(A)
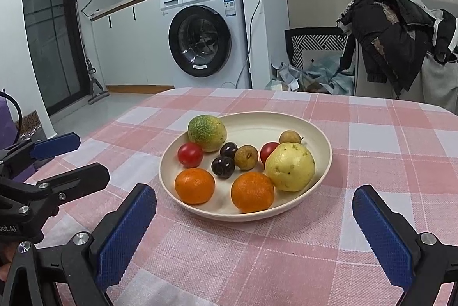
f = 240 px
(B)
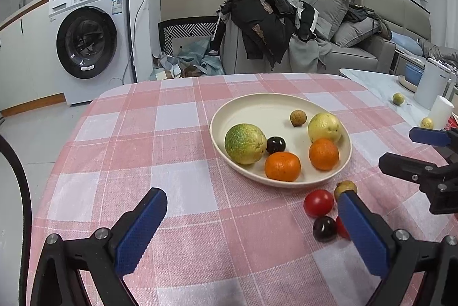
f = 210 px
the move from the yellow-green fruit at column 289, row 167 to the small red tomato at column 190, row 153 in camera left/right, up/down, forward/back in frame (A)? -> Left 105 millimeters, up 2 millimeters, forward 66 millimeters
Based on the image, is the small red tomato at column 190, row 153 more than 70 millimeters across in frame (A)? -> No
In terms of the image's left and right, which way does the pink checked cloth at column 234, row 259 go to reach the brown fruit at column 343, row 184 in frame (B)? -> Right
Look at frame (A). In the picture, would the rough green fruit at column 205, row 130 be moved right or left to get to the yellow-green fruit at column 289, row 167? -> Right
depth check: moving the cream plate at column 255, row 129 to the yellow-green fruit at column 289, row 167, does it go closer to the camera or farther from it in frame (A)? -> Closer
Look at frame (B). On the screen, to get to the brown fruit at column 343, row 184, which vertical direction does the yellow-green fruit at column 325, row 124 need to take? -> Down
